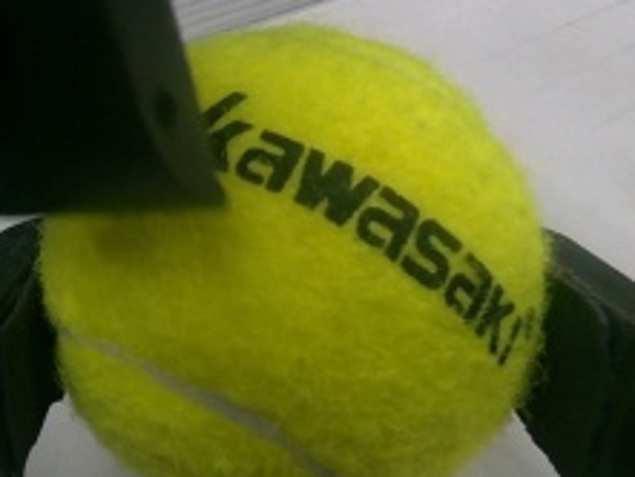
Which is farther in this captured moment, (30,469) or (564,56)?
(564,56)

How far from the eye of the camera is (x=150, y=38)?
41 millimetres

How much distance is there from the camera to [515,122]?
247 mm

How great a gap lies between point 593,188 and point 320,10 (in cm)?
16.0

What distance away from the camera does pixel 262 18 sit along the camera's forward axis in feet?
0.986

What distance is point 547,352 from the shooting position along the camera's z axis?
3.16 inches

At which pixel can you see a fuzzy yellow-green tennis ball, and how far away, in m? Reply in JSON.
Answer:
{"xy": [288, 285], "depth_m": 0.050}

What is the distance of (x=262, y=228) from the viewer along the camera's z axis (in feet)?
0.163

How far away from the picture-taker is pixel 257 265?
0.049 m

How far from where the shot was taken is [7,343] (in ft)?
0.204

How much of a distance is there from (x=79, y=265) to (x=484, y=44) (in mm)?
273

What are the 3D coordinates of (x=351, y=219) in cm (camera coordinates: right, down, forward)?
(0.3, -0.1, 5.0)

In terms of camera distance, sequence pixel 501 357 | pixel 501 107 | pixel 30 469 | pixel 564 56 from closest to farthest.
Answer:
pixel 501 357
pixel 30 469
pixel 501 107
pixel 564 56

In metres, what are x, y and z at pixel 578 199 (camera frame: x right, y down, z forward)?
(0.082, -0.012, 0.214)

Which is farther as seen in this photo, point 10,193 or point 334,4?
point 334,4

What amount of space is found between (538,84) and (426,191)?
0.236 m

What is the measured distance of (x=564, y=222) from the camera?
0.676ft

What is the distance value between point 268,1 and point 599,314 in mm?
281
